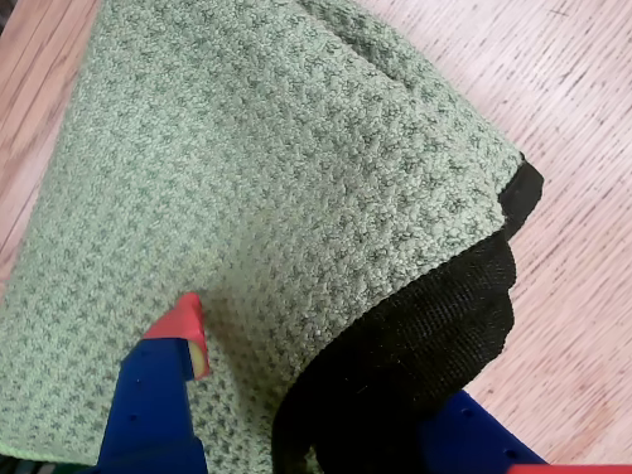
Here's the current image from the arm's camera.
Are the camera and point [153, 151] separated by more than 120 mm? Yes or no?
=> yes
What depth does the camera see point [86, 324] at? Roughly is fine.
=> 187 mm
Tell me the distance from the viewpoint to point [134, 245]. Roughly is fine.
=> 181 mm
